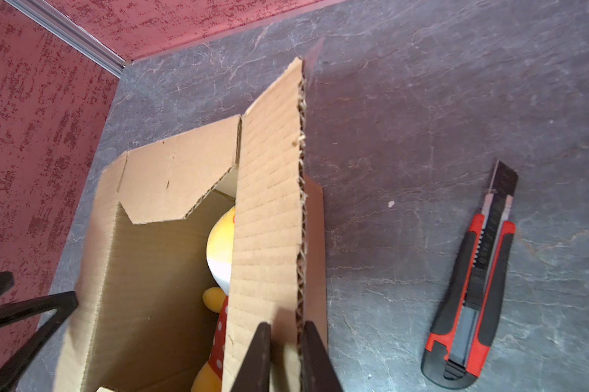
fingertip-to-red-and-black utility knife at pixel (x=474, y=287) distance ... 19.9 cm
